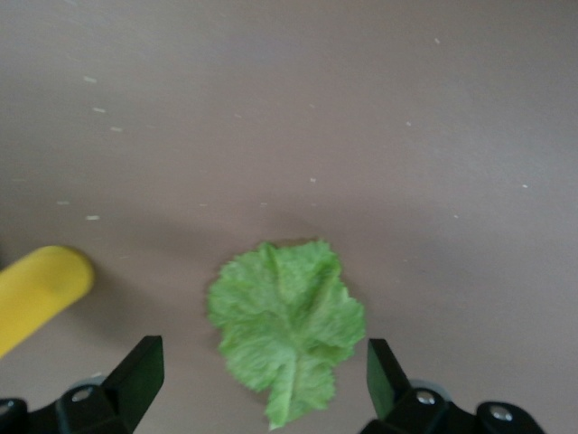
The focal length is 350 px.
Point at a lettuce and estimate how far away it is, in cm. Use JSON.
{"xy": [287, 318], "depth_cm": 27.2}
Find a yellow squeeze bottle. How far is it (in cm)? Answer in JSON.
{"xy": [52, 276], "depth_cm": 23.0}
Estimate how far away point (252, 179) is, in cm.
25.3
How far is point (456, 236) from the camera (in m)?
0.27
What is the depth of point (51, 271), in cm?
23.1
